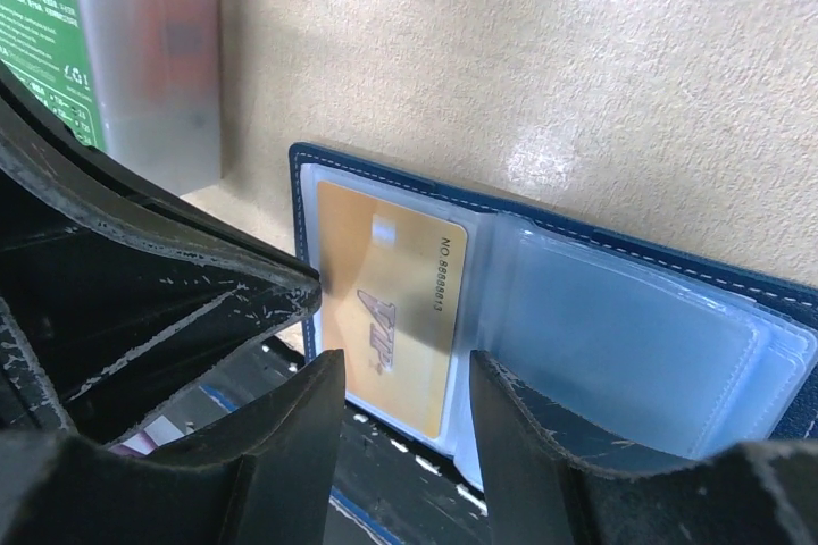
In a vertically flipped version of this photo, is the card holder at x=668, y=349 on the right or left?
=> right
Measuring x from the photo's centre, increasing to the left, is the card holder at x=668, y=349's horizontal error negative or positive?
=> negative
